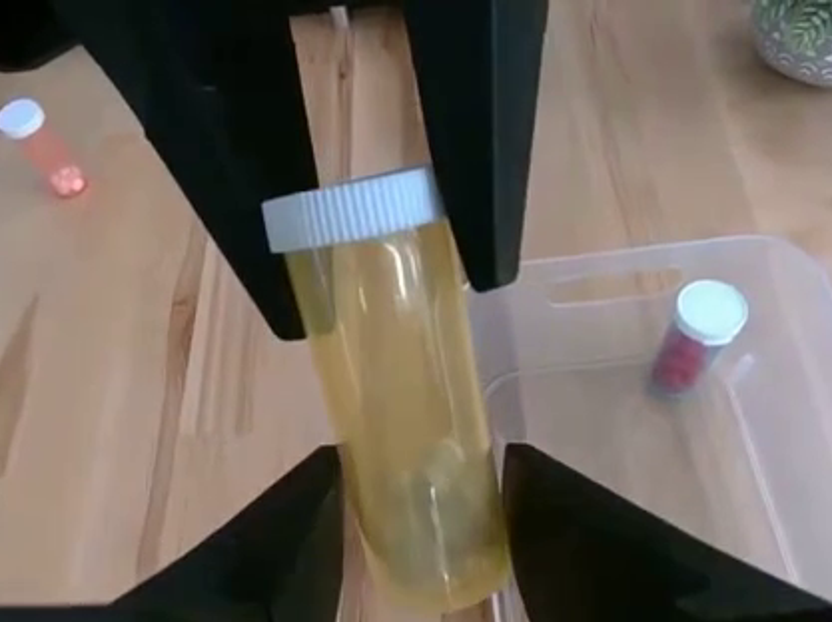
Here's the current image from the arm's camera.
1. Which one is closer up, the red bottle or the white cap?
The white cap is closer to the camera.
